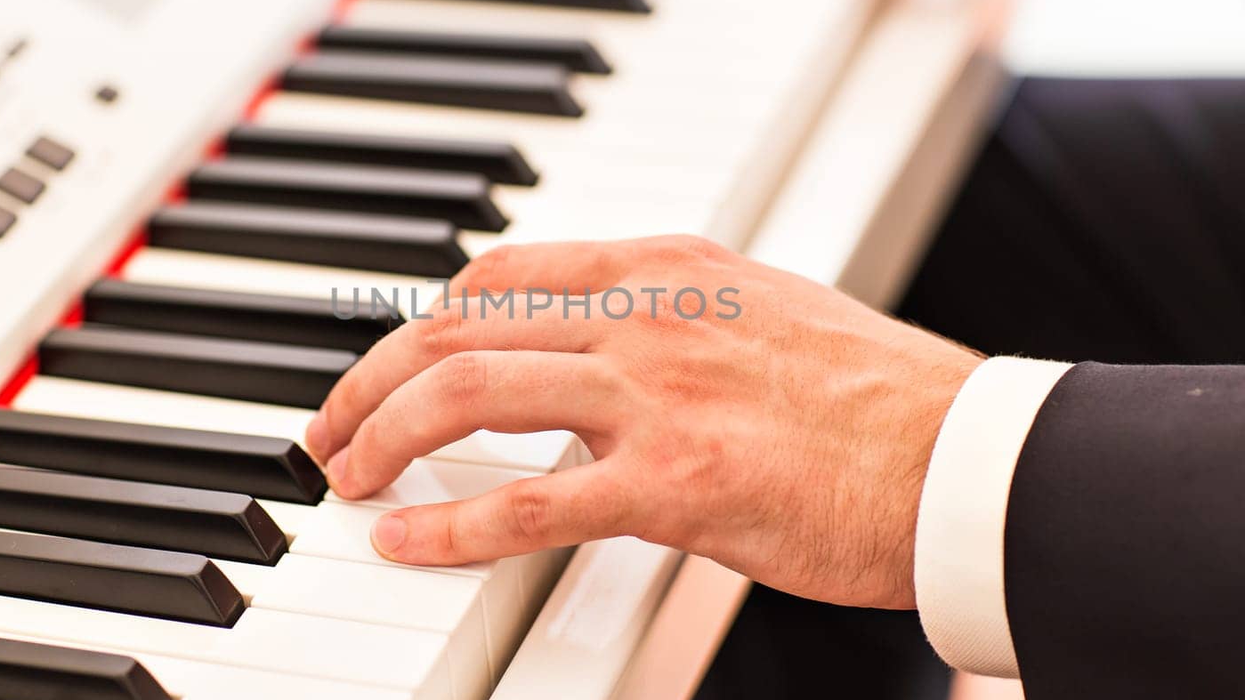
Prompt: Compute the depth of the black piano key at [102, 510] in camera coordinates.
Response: 0.542 metres

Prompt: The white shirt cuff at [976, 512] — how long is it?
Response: 0.073 metres

